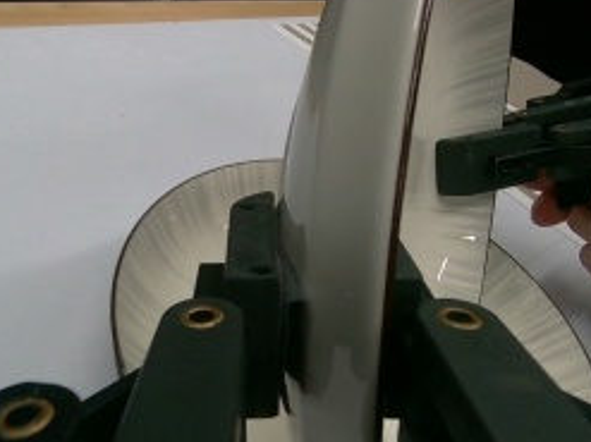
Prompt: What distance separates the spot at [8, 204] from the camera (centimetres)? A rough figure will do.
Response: Approximately 24 centimetres.

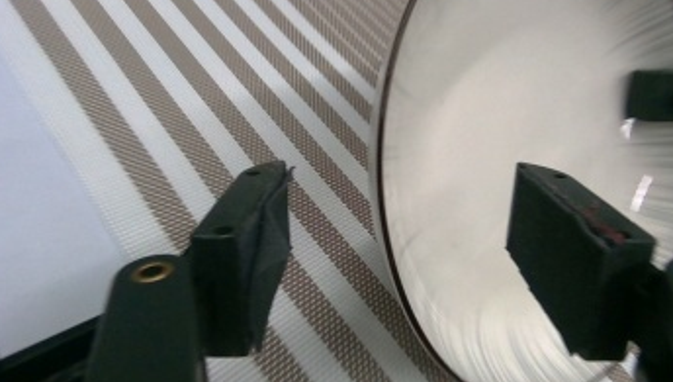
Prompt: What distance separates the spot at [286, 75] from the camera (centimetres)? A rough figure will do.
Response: Approximately 22 centimetres.

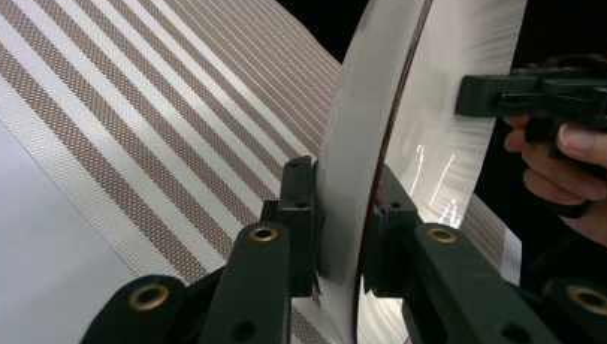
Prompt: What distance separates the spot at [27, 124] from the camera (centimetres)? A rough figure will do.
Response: Approximately 16 centimetres.

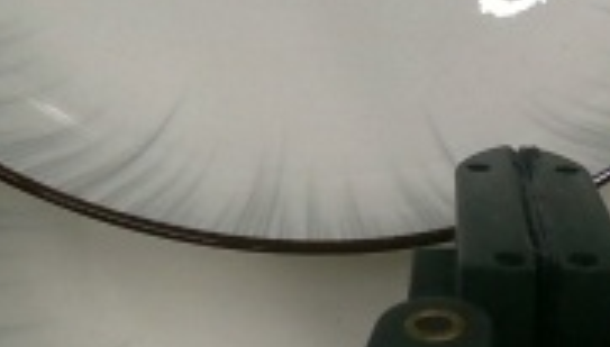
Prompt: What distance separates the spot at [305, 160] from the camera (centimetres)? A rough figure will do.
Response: Approximately 15 centimetres.

